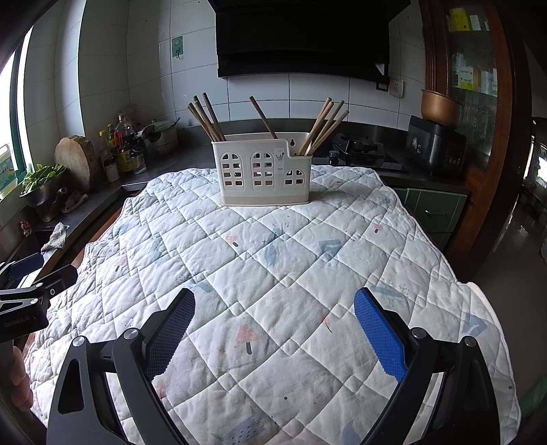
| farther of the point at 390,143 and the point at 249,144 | point at 390,143 |
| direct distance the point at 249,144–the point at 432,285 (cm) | 39.0 |
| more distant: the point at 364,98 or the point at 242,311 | point at 364,98 |
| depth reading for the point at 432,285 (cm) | 24.4 |
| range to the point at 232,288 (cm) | 26.7 |
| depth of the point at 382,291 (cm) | 24.9 |
